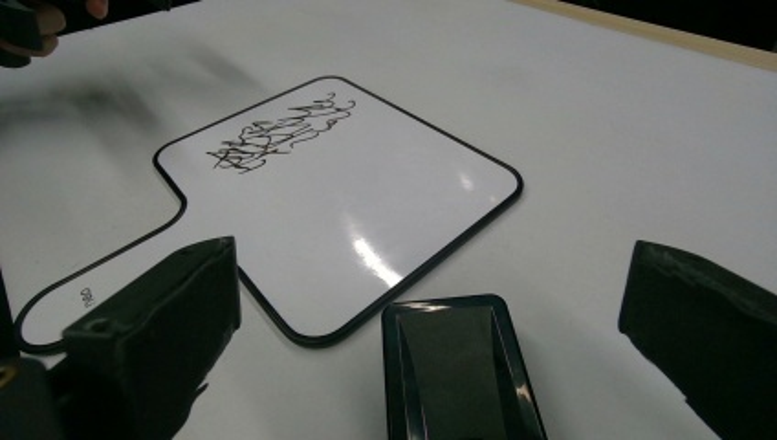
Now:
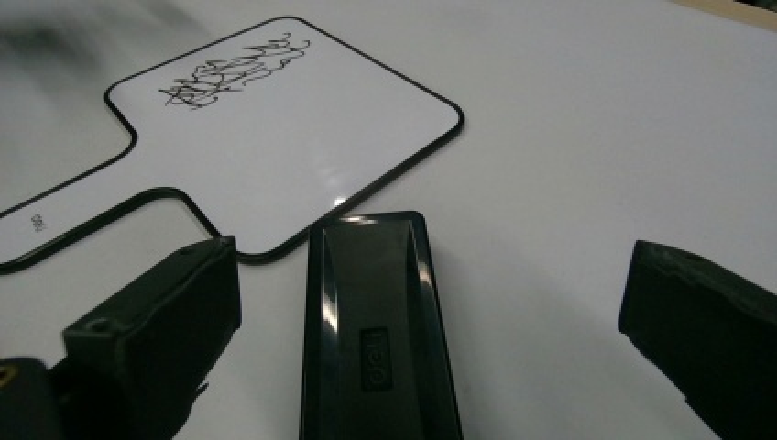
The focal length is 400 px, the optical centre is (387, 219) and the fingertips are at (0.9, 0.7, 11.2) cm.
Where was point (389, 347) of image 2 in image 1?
out of view
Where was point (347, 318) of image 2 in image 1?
[434, 423]
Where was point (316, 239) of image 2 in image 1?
[389, 328]
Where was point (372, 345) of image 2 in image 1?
out of view
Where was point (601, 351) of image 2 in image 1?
out of view
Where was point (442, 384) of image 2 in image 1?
out of view
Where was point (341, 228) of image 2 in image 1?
[416, 315]
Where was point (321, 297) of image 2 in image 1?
[403, 399]
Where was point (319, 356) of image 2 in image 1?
out of view
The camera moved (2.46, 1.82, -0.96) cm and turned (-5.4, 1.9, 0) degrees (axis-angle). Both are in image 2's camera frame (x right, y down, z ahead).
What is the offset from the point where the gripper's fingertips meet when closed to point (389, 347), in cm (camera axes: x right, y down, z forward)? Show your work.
Same point in image 1: out of view, so can't triangulate
Depth by eye: about 13.3 cm
Right of the camera = (x - centre x) * depth / focal length = (389 - 387) * 13.3 / 400 = 0.1 cm
Down from the camera = (y - centre y) * depth / focal length = (347 - 219) * 13.3 / 400 = 4.3 cm
From the fingertips = (right, down, depth) - fingertips = (0.1, 4.3, 13.3) - (0.9, 0.7, 11.2) = (-0.8, 3.6, 2.1) cm
Between the fingers? no
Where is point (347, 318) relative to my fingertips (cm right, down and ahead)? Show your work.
Same point in image 1: (434, 423)
Lens distortion: small
With the camera's turn undone = (434, 423) rotated by (5.4, -1.9, 0) degrees = (419, 377)
Shift in x = 419 - 347 = 72 px
Pixels from centre = 419 - 387 = 32 px
Depth = (focal length * move right - pixels from centre * move ahead) / shift = (400 * 2.46 - 32 * (-0.96)) / 72 = (984 - (-30.72)) / 72 = 1014.72 / 72 = 14.1 cm
Right of the camera = (x - centre x) * depth / focal length = (347 - 387) * 14.1 / 400 = -1.4 cm
Down from the camera = (y - centre y) * depth / focal length = (318 - 219) * 14.1 / 400 = 3.5 cm
From the fingertips = (right, down, depth) - fingertips = (-1.4, 3.5, 14.1) - (0.9, 0.7, 11.2) = (-2.3, 2.8, 2.9) cm
Between the fingers? no
